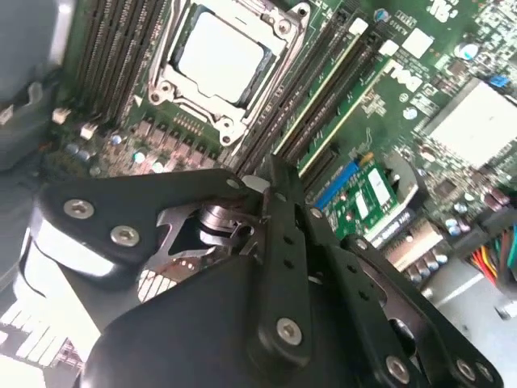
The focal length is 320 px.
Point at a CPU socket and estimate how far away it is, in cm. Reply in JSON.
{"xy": [227, 52], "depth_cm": 19.2}
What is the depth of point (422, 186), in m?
0.165
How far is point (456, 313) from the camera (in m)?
0.238
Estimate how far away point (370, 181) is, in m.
0.197
